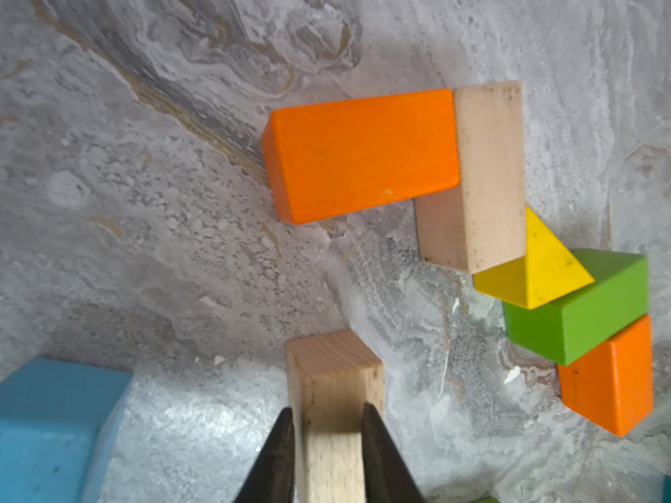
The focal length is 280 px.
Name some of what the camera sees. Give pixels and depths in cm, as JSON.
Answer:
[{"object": "tan block", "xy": [335, 379], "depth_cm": 8.7}, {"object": "blue block", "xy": [33, 431], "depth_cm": 6.7}, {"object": "bench", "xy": [107, 217], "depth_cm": 8.6}]

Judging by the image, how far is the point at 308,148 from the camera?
0.077 metres

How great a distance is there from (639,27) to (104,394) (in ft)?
0.939

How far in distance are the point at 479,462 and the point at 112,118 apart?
226mm

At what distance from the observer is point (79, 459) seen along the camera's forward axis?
0.071 meters

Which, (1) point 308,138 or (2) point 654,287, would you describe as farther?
(2) point 654,287

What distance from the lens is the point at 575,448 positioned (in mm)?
192

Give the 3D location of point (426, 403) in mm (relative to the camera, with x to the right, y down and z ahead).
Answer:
(45, 71, 141)

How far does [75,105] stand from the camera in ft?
0.262

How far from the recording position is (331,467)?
90mm

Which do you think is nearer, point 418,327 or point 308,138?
point 308,138

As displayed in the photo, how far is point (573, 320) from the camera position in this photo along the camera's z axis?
0.125 meters

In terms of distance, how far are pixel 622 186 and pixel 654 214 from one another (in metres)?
0.041

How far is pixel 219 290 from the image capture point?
0.100m

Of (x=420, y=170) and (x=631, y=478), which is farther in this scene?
(x=631, y=478)

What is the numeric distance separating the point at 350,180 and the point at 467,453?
160mm

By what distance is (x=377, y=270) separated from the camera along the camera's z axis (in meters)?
0.121

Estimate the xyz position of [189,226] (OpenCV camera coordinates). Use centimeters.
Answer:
(-5.0, -0.8, 9.4)
